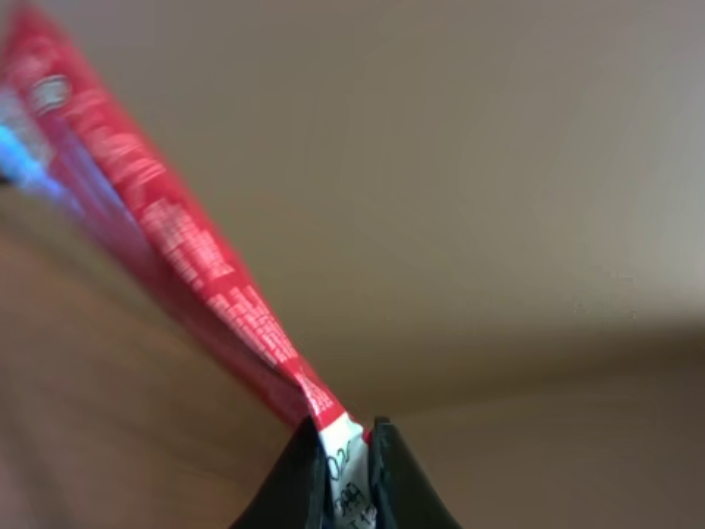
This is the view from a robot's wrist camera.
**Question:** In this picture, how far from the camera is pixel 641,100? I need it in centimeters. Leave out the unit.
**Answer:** 31.2

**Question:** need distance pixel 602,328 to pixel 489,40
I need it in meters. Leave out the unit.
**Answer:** 0.487

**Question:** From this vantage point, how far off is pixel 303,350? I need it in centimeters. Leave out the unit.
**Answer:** 58.2

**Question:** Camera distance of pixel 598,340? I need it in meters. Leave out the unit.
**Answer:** 0.654

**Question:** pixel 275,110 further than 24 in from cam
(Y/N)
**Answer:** N

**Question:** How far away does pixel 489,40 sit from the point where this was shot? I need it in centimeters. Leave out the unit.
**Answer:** 26.5

